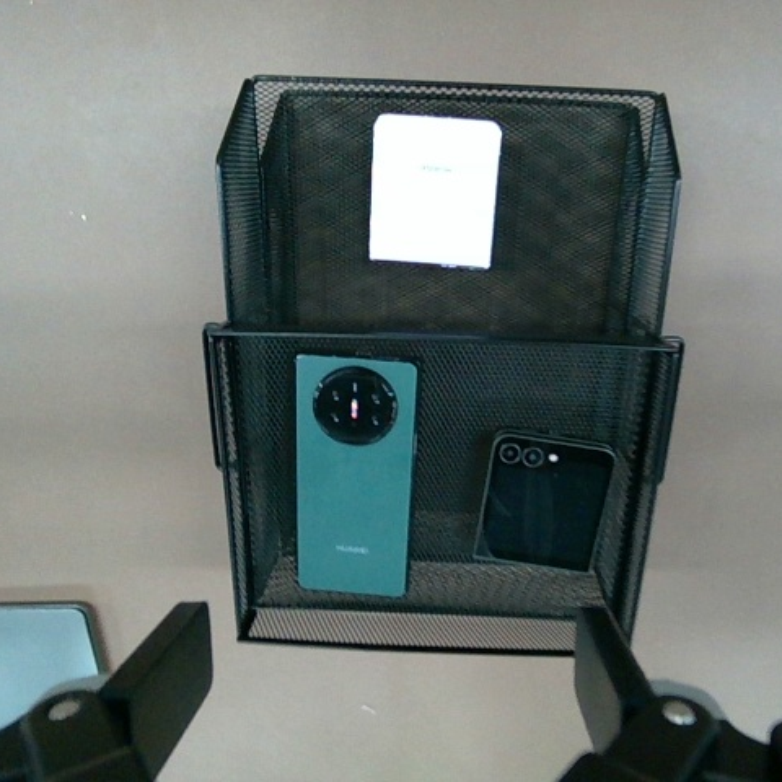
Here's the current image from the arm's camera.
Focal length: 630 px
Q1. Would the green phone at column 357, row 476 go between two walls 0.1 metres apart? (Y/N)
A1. Y

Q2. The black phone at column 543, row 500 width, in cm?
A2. Just about 7.0 centimetres.

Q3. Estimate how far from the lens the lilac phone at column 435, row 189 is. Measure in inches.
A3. I'd estimate 15.2 inches.

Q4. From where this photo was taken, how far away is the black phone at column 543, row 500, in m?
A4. The depth is 0.369 metres.

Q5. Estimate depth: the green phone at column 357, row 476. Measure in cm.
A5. Roughly 36.5 centimetres from the viewpoint.

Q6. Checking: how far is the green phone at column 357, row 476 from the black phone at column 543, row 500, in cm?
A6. Close to 10.9 centimetres.

